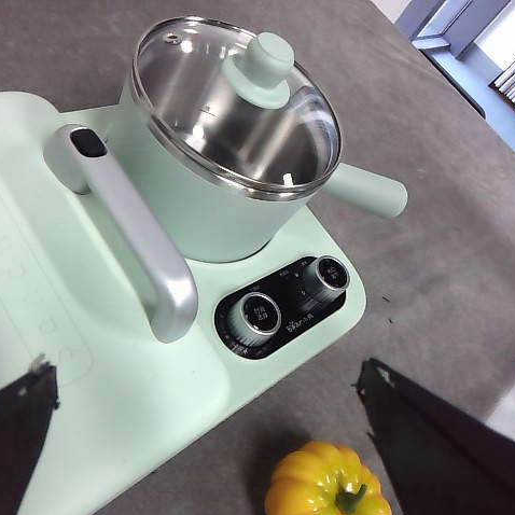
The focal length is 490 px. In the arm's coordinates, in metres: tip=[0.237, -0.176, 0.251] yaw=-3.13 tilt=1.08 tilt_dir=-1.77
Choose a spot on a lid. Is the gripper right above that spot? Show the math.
Lid: at (236, 102)
Where the gripper would land: (104, 507)
Gap right in the image: about 0.040 m
Gap up in the image: about 0.223 m
Image right, in the arm's axes = (cos(yaw), sin(yaw)) = (cos(-3.13), sin(-3.13)) = (-1.000, -0.012)
Image up, in the arm's axes = (-sin(yaw), cos(yaw)) = (0.012, -1.000)
Move = gap right * image right + gap up * image up = 0.040 * (-1.000, -0.012) + 0.223 * (0.012, -1.000) = (-0.037, -0.223) m
Target = tip + move = (0.237, -0.176) + (-0.037, -0.223) = (0.200, -0.399) m
Length of the move = sqrt((-0.037)^2 + (-0.223)^2) = 0.226 m
Lined up (within 0.02 m)? 0.226 >= 0.02, so no
